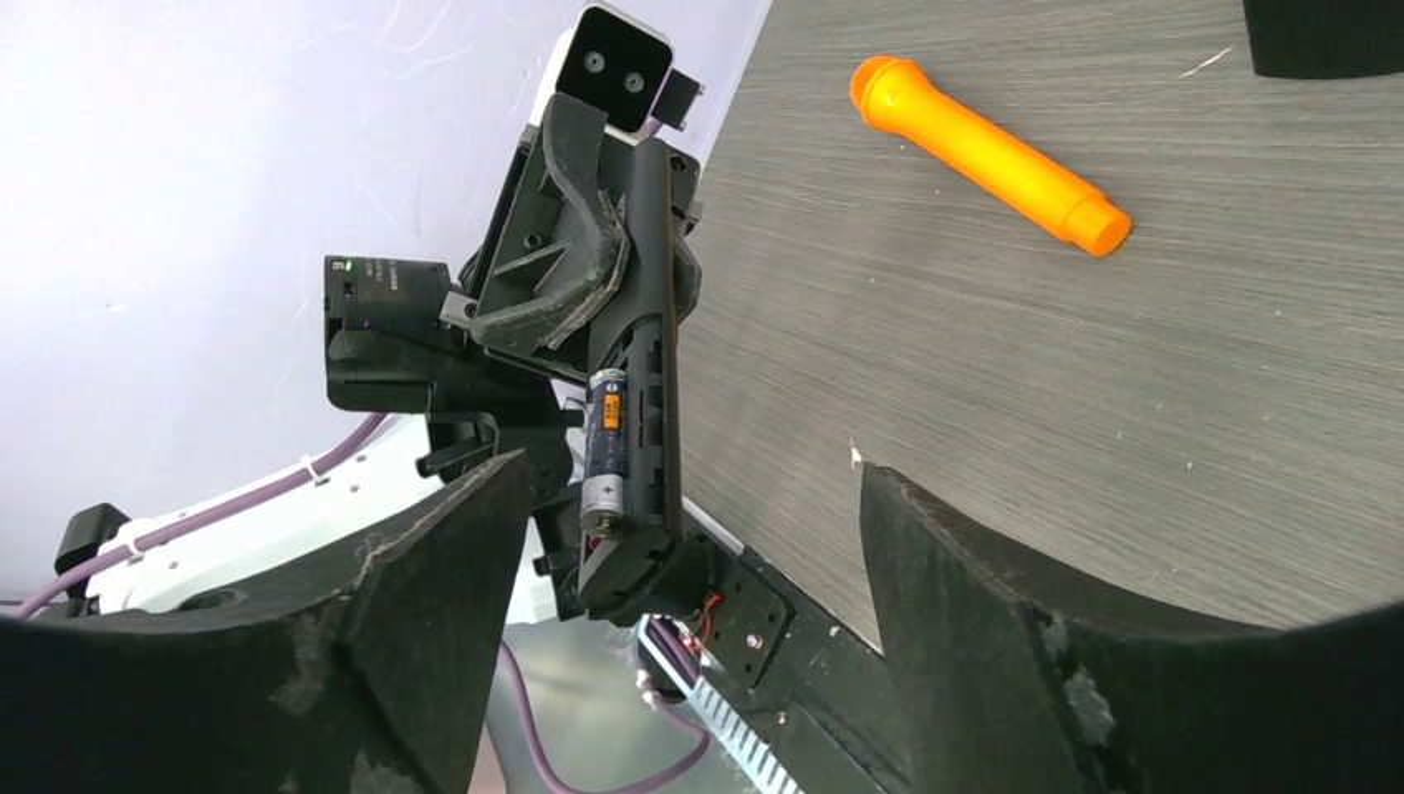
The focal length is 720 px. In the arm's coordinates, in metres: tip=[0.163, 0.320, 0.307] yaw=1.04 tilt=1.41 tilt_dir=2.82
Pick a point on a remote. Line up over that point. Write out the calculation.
Remote: pixel (649, 333)
Where the gripper would land: (691, 480)
Error right in the picture ≈ -0.011 m
Error up in the picture ≈ 0.038 m
Picture right, in the arm's axes = (cos(yaw), sin(yaw)) = (cos(1.04), sin(1.04)) = (0.506, 0.862)
Picture up, in the arm's axes = (-sin(yaw), cos(yaw)) = (-0.862, 0.506)
Move = error right × picture right + error up × picture up = -0.011 × (0.506, 0.862) + 0.038 × (-0.862, 0.506) = (-0.038, 0.010) m
Goal = tip + move = (0.163, 0.320) + (-0.038, 0.010) = (0.125, 0.330) m
Distance to move = √((-0.038)² + 0.010²) = 0.039 m
Already lined up (within 0.02 m)? 0.039 ≥ 0.02, so no
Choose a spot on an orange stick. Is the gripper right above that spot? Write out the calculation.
Orange stick: pixel (990, 153)
Where the gripper would land: (691, 480)
Error right in the picture ≈ -0.029 m, ignoring height (the point only appears right of the landing spot because of the viewpoint)
Error up in the picture ≈ 0.263 m
Picture right, in the arm's axes = (cos(yaw), sin(yaw)) = (cos(1.04), sin(1.04)) = (0.506, 0.862)
Picture up, in the arm's axes = (-sin(yaw), cos(yaw)) = (-0.862, 0.506)
Move = error right × picture right + error up × picture up = -0.029 × (0.506, 0.862) + 0.263 × (-0.862, 0.506) = (-0.241, 0.108) m
Goal = tip + move = (0.163, 0.320) + (-0.241, 0.108) = (-0.078, 0.428) m
Distance to move = √((-0.241)² + 0.108²) = 0.264 m
Lined up (within 0.02 m)? 0.264 ≥ 0.02, so no
